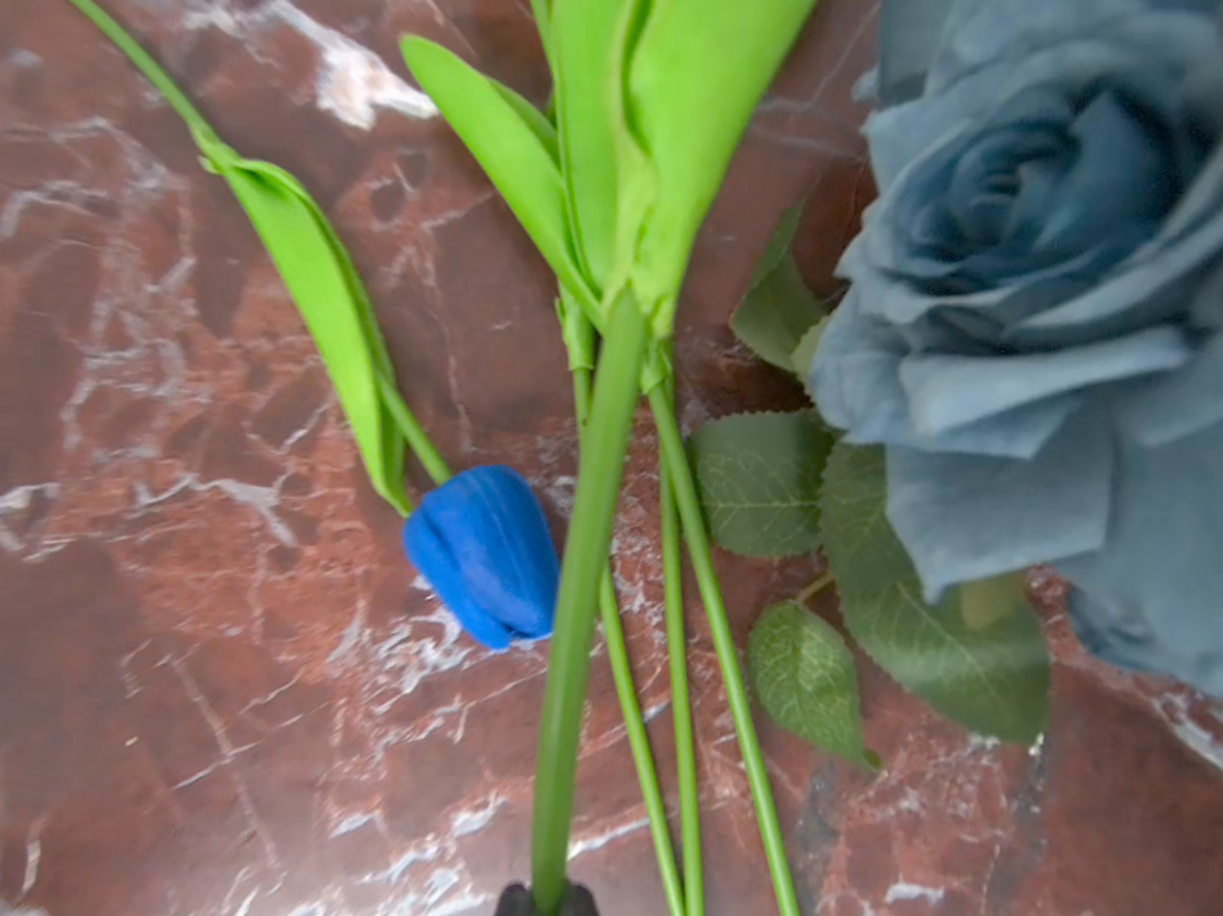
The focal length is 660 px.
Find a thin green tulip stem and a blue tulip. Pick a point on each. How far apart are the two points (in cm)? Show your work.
Thin green tulip stem: at (674, 464), depth ~ 17.1 cm
Blue tulip: at (480, 545), depth ~ 15.7 cm
Difference across the image ~ 5.3 cm
Depth difference = 17.1 - 15.7 = 1.4 cm
Total distance = sqrt(difference across the image**2 + depth difference**2) = sqrt(5.3**2 + 1.4**2) = 5.5 cm
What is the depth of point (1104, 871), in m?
0.172
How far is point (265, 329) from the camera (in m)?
0.197
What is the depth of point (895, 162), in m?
0.118
